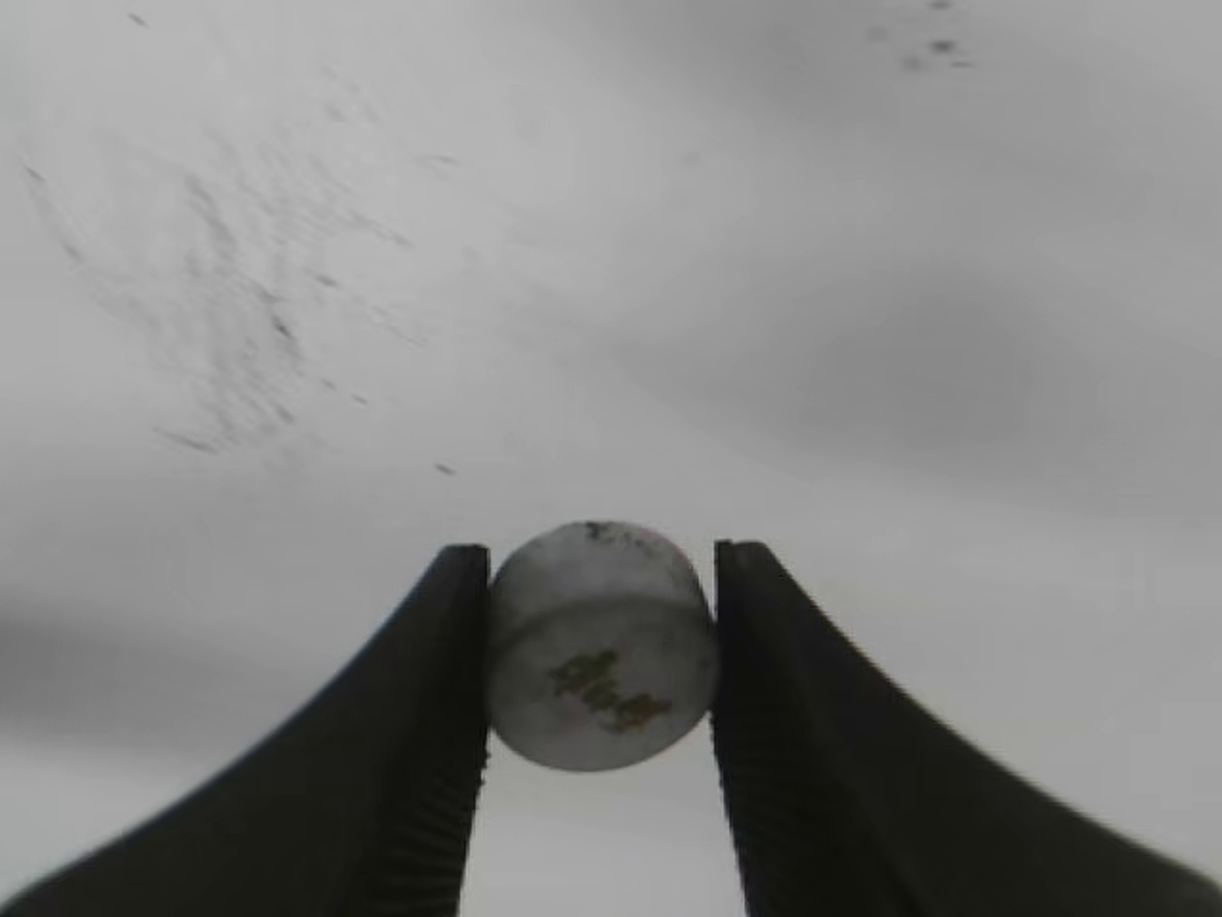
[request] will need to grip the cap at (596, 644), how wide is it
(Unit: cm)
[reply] 2.6 centimeters
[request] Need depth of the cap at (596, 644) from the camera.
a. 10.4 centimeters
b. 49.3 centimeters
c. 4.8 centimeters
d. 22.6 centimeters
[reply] a
